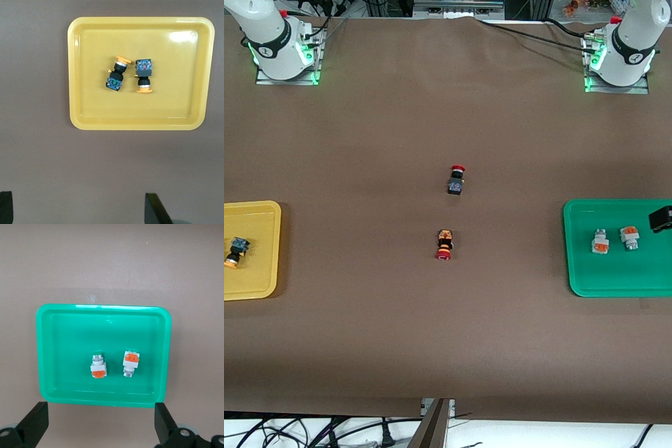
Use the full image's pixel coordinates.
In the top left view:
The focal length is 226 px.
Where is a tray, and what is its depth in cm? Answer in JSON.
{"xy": [182, 92], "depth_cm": 56.6}
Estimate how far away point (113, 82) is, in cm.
53.5
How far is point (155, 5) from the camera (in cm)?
51.7
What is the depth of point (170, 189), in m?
0.630
